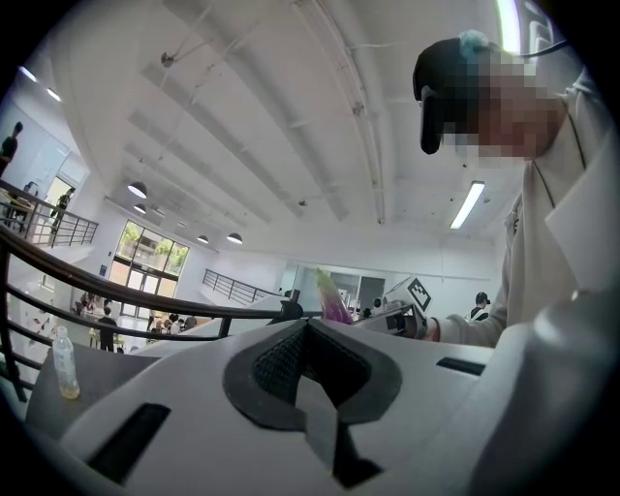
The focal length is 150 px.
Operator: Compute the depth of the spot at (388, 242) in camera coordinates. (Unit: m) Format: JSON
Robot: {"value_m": 3.52}
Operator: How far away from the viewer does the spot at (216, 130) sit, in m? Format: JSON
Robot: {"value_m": 2.28}
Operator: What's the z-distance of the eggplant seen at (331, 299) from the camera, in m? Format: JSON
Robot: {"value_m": 0.22}
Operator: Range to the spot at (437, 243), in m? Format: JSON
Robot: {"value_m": 2.89}
